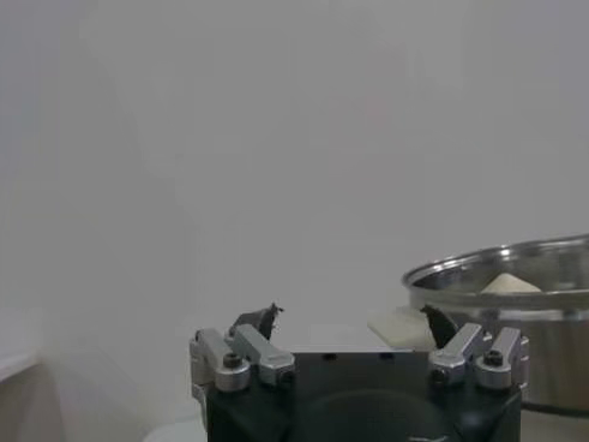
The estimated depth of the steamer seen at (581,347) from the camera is 20.0 cm.
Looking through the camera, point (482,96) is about 67.4 cm away.
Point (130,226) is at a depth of 64.8 cm.
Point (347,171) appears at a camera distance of 66.2 cm.
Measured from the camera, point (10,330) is 64.3 cm away.
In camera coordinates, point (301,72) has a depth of 65.8 cm.
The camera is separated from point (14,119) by 64.1 cm.
